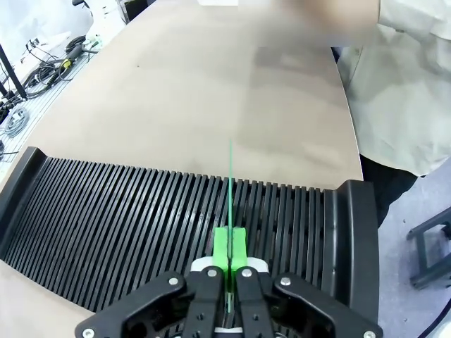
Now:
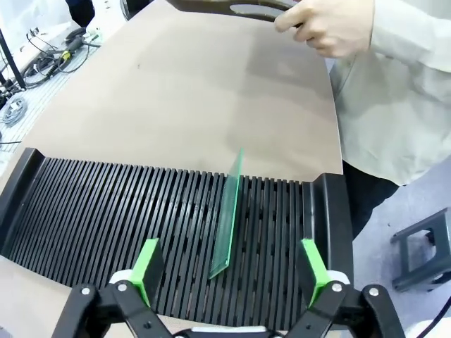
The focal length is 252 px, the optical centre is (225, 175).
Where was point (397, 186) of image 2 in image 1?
[416, 177]
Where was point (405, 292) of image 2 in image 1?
[424, 289]
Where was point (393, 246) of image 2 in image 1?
[410, 243]
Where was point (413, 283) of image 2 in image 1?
[431, 279]
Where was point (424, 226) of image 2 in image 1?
[440, 220]
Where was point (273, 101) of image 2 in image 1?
[282, 93]
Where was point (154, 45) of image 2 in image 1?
[154, 45]
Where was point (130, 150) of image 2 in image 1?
[131, 152]
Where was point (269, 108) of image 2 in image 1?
[279, 101]
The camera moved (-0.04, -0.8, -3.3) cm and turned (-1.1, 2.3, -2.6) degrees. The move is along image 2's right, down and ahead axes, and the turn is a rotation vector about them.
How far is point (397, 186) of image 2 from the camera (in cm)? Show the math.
In image 1: (416, 177)
Lens distortion: too large to triangulate
Estimated depth ≈ 47.1 cm
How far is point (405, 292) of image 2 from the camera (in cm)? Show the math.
In image 1: (424, 289)
Lens distortion: too large to triangulate
Estimated depth ≈ 95.9 cm
